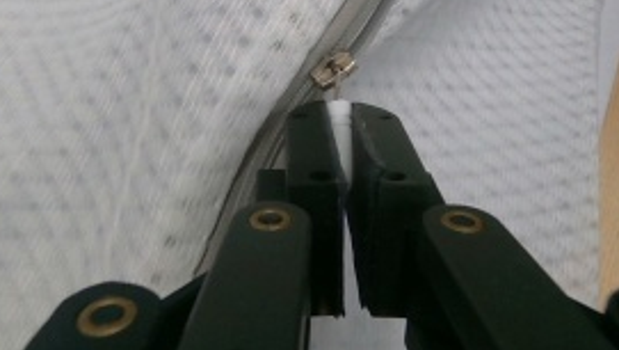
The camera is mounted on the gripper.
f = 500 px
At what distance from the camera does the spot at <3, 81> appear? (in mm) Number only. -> 136
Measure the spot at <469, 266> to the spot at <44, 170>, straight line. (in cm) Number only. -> 11.2
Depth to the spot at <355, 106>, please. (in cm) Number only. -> 11.5
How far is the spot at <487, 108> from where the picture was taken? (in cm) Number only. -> 16.2
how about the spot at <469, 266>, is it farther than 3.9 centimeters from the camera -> Yes.
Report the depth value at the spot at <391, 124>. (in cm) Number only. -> 10.4
